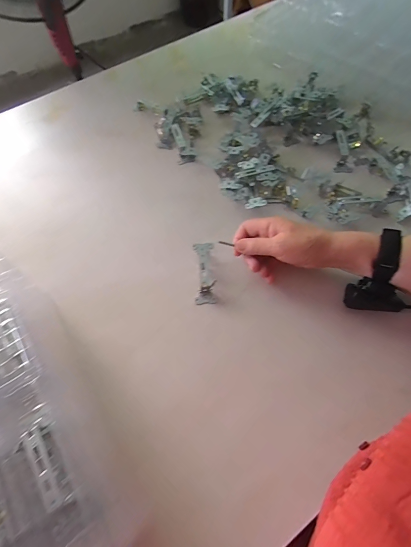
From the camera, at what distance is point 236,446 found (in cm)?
41.2

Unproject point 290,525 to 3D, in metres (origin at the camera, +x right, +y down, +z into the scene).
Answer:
(0.103, 0.307, 0.368)

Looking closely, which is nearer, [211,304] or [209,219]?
[211,304]

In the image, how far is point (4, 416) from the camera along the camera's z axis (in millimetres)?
302

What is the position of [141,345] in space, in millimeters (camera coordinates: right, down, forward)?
(-93, 106, 442)

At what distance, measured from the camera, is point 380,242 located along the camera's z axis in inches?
15.63

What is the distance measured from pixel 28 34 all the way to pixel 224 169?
1.94 m

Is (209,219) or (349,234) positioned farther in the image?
(209,219)

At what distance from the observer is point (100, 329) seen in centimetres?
45.1

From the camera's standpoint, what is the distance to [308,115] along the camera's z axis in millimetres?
591

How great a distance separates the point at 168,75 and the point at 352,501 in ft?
2.81

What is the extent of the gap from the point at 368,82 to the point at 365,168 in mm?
182

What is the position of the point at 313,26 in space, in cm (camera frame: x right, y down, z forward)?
(24.2, -55.5, 67.8)

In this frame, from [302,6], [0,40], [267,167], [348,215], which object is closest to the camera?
[348,215]

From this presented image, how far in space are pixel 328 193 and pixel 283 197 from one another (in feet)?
0.28

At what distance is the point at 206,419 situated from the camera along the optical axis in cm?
42.4

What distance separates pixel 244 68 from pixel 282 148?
0.25m

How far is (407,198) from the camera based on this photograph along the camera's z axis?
53.1cm

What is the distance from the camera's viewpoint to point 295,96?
25.56 inches

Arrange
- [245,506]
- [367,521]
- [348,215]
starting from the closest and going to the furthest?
[367,521], [245,506], [348,215]

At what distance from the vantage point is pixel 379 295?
1.340 feet

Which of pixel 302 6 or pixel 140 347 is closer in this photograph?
pixel 140 347

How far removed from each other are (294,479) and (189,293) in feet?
0.93
